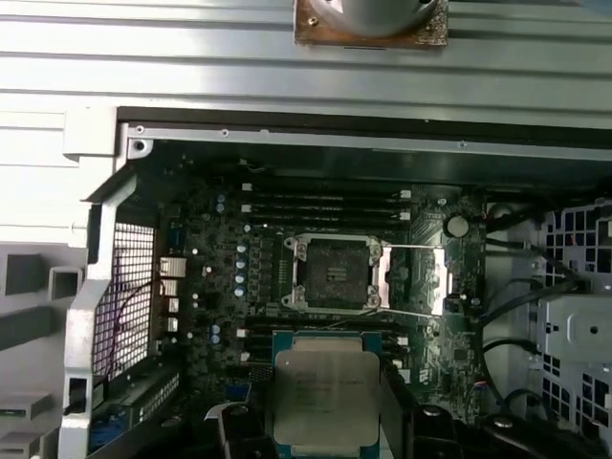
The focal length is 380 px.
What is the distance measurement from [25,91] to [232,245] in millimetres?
277

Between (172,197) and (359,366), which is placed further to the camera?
(172,197)

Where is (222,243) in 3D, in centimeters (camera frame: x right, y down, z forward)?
(-7.9, 0.9, 36.5)

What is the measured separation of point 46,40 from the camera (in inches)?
15.59

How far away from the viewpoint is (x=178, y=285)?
35.1 centimetres

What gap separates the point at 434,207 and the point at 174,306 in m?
0.261

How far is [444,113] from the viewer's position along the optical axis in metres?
0.390

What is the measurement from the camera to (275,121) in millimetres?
219

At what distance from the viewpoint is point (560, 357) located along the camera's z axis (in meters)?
0.319

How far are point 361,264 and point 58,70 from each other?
0.373 m

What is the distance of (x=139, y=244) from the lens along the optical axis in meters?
0.296

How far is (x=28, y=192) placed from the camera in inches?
15.31

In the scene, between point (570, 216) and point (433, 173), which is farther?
point (570, 216)

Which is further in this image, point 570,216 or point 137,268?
point 570,216

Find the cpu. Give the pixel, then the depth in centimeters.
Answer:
(325, 398), 15.1 centimeters

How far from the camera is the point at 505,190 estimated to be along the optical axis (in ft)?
1.235

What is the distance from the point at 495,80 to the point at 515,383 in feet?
1.016

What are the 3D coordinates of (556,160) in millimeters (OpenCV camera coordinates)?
(151, -44, 225)
